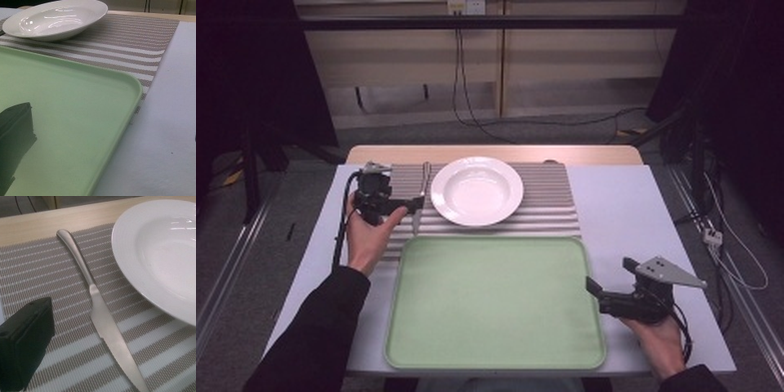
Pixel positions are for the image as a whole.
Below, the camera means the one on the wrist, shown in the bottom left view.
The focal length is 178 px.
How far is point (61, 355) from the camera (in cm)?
15.7
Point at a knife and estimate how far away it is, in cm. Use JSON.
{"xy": [100, 314], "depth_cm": 18.3}
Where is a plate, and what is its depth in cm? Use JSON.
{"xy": [189, 257], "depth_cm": 24.3}
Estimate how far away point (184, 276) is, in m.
0.224
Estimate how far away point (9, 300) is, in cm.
18.1
